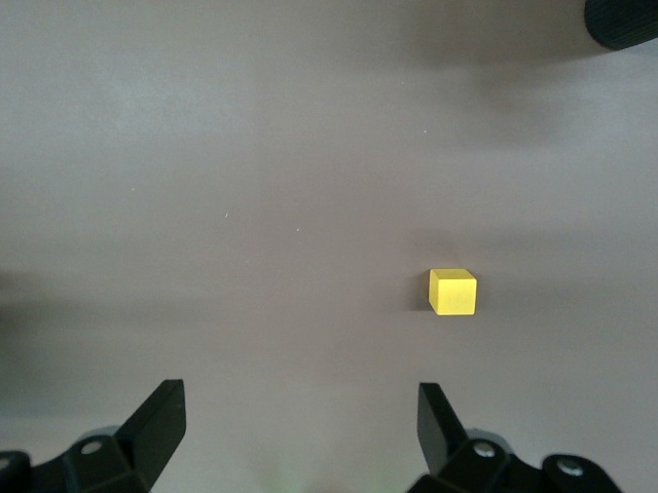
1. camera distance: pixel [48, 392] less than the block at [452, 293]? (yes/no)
No.
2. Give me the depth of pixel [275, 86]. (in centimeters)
~50.3 centimeters.
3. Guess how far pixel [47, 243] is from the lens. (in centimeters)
~55.9 centimeters.
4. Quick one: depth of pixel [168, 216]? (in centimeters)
~54.6 centimeters.
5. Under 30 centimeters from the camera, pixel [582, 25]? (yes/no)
No.
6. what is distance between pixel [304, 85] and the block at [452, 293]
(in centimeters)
~32.5 centimeters.
